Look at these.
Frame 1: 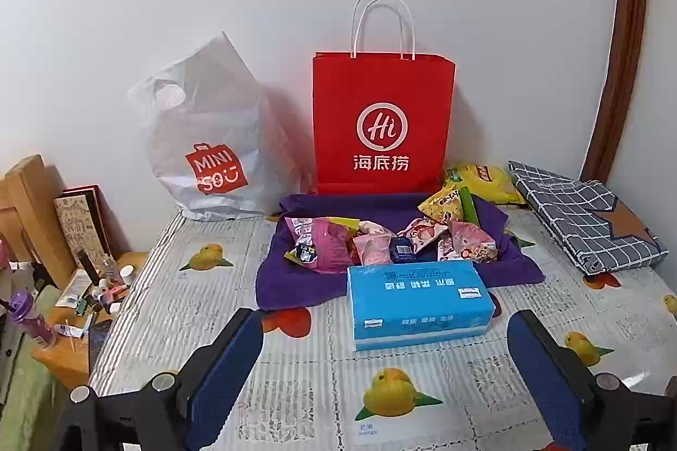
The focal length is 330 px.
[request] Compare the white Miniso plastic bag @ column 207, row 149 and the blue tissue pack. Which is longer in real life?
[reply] The white Miniso plastic bag
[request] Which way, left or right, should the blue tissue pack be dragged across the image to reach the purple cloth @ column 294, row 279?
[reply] Left
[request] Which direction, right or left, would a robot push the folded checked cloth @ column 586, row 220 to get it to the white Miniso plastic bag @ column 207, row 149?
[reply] Left
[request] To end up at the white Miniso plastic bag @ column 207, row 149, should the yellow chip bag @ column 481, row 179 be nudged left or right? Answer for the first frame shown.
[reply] Left
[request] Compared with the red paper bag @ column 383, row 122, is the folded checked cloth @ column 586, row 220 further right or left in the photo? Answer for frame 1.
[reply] Right
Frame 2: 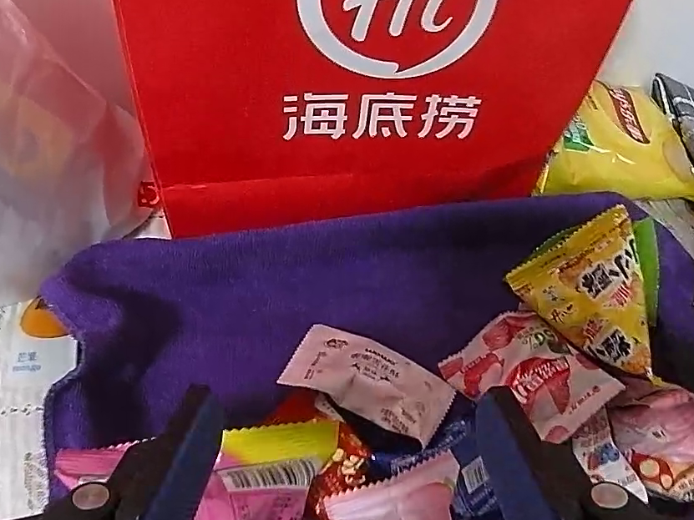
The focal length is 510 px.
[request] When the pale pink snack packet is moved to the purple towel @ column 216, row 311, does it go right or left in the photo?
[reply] Left
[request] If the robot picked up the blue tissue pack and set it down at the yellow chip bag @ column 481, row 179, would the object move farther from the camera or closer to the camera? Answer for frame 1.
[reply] Farther
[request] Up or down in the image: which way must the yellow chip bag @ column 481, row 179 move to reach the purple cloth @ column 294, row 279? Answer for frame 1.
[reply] Down
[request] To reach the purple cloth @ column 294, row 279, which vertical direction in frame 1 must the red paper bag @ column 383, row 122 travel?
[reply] Down
